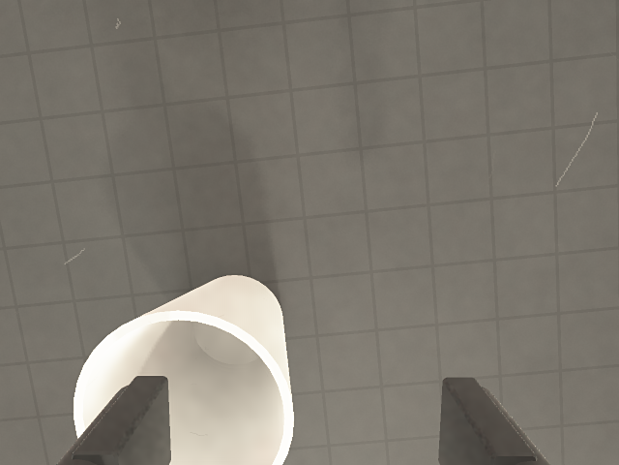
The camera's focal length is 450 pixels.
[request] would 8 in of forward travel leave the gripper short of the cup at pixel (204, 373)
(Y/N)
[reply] N
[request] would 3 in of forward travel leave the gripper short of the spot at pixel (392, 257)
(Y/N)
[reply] Y
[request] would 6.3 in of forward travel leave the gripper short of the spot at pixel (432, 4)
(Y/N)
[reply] N
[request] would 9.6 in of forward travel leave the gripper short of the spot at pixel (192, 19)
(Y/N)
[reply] N
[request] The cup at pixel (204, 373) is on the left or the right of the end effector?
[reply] Left
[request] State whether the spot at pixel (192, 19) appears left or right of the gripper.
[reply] Left
